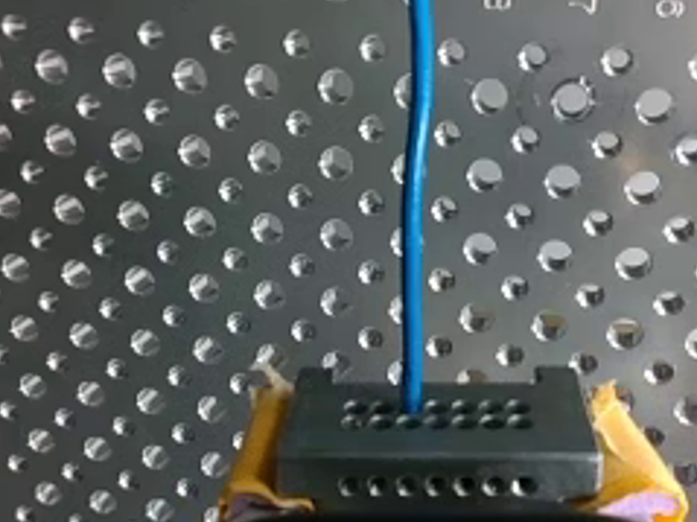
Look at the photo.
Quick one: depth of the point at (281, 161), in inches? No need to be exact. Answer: 9
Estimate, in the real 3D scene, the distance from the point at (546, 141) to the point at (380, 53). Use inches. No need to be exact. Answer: 2
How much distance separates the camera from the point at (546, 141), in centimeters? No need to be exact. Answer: 22
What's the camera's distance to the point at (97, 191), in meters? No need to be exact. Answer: 0.26
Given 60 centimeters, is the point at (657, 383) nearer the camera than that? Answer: yes
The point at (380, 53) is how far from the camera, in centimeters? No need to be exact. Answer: 22
